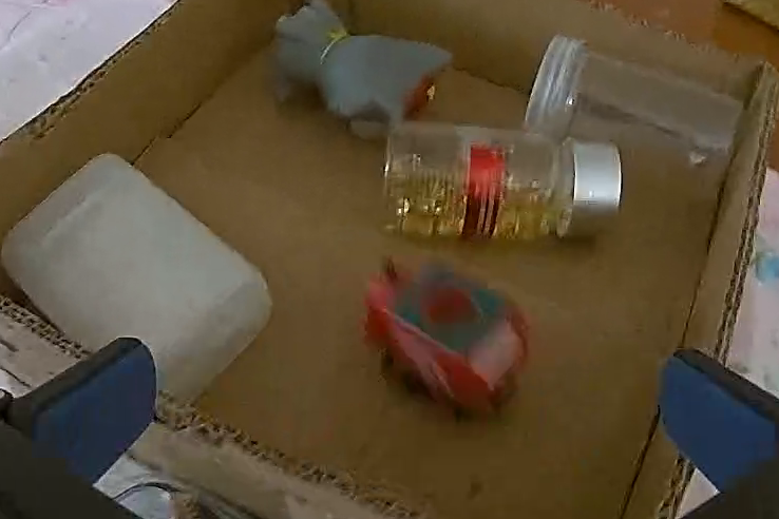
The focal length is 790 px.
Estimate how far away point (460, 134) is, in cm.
29.9
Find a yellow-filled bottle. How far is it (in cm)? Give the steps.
Location: (451, 180)
Opposite edges: (384, 178), (621, 190)
Size in pixels = √((621 − 384)² + (190 − 178)²) = 237 px
Physical size ≈ 9.1 cm
Depth = focal length × physical size / size in pixels = 790 × 9.1 / 237 = 30.3 cm
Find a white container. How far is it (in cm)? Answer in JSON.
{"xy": [106, 256], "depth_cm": 25.7}
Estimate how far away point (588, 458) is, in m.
0.255
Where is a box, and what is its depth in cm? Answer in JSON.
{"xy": [292, 180], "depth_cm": 34.0}
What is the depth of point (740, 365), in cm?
29.8
